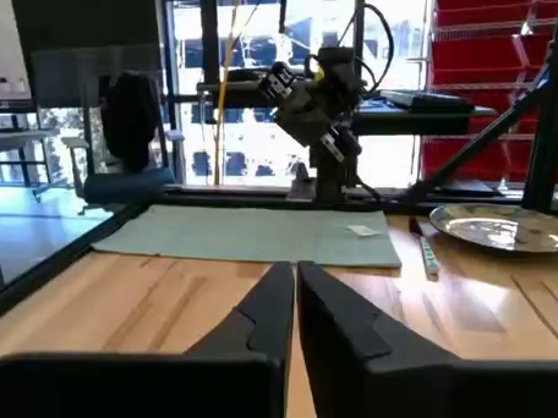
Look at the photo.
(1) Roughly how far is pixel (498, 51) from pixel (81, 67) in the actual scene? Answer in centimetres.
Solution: 310.0 cm
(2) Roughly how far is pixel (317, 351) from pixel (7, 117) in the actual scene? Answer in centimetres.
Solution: 417.4 cm
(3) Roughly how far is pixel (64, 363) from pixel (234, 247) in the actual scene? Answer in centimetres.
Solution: 54.8 cm
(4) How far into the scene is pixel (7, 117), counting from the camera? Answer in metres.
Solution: 3.377 m
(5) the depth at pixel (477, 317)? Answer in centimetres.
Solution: 40.9 cm
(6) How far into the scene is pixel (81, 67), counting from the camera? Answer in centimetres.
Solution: 316.1 cm
